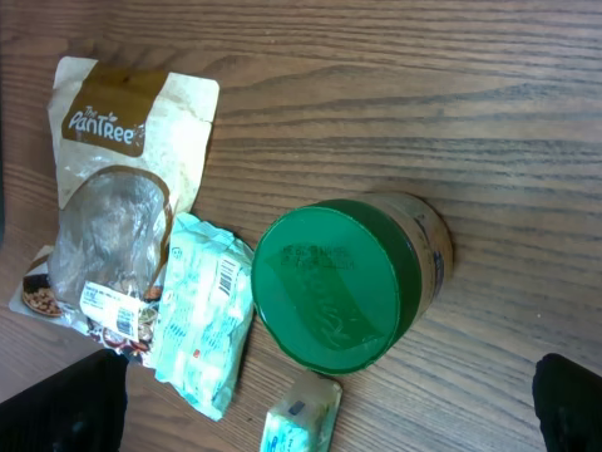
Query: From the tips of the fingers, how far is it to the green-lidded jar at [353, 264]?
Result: 5.6 cm.
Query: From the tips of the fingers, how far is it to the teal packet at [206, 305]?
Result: 20.4 cm.
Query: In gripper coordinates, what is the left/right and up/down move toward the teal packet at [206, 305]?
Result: Left by 9.2 cm and down by 9.4 cm.
